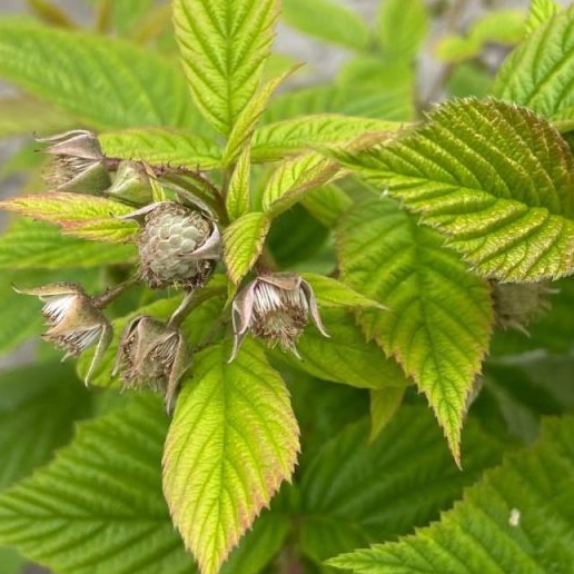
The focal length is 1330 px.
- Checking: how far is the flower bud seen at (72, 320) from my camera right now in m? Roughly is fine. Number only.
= 0.23
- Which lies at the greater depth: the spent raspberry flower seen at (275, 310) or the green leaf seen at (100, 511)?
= green leaf
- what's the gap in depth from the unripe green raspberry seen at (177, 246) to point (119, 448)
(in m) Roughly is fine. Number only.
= 0.06
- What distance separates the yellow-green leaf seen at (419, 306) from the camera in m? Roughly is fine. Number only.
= 0.24
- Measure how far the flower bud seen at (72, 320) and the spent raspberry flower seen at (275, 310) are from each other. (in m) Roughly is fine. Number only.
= 0.04
